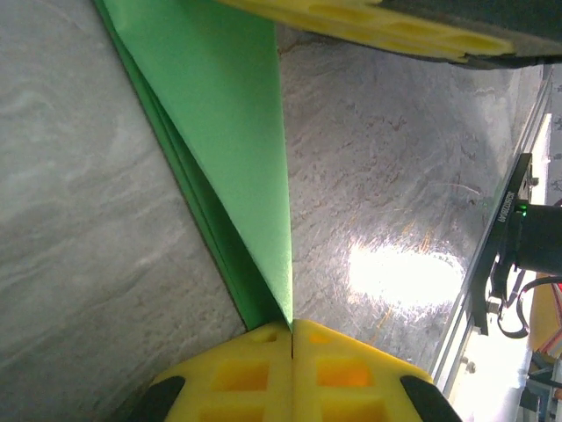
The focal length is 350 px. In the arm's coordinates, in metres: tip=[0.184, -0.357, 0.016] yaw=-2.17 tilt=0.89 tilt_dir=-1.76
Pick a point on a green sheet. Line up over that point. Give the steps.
Green sheet: at (199, 57)
Going straight down, the gripper lands at: (275, 334)
Gap right in the image ≈ -0.024 m
Gap up in the image ≈ 0.069 m
Image right, in the arm's axes = (cos(yaw), sin(yaw)) = (cos(-2.17), sin(-2.17)) = (-0.564, -0.826)
Image up, in the arm's axes = (-sin(yaw), cos(yaw)) = (0.826, -0.564)
Move = gap right × image right + gap up × image up = -0.024 × (-0.564, -0.826) + 0.069 × (0.826, -0.564) = (0.071, -0.019) m
Target = tip + move = (0.184, -0.357) + (0.071, -0.019) = (0.255, -0.376) m
Distance to move = √(0.071² + (-0.019)²) = 0.073 m
Already lined up (within 0.02 m)? 0.073 ≥ 0.02, so no
